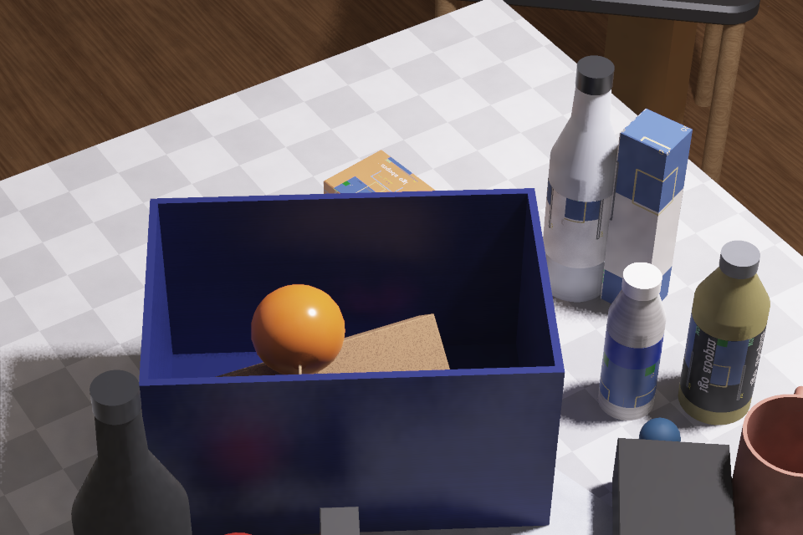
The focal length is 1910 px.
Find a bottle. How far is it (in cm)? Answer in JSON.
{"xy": [725, 338], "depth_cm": 148.3}
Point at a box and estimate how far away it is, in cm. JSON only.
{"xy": [646, 199], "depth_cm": 155.3}
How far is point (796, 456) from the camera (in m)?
1.487
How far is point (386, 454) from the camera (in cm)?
140.2
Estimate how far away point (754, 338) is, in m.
1.490
